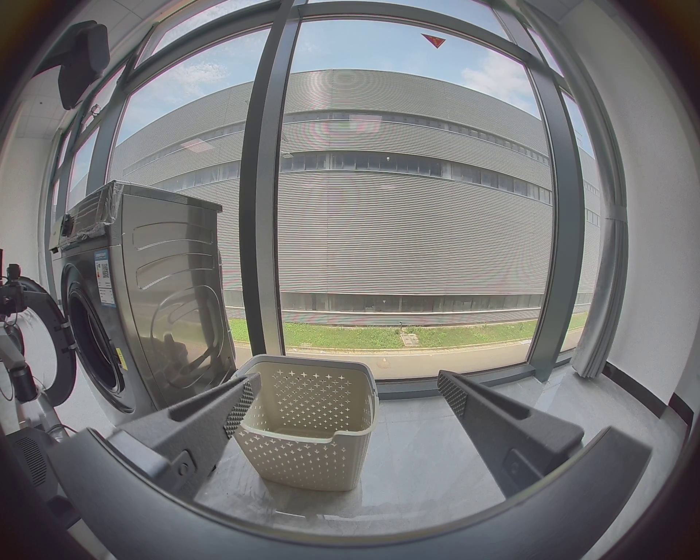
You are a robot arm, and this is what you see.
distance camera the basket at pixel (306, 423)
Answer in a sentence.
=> The range from the camera to the basket at pixel (306, 423) is 23.6 in.
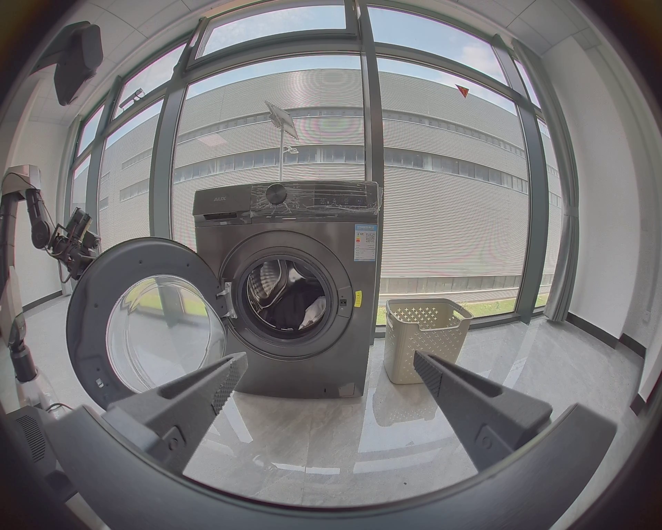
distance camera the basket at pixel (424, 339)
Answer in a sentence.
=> The range from the camera to the basket at pixel (424, 339) is 25.9 in.
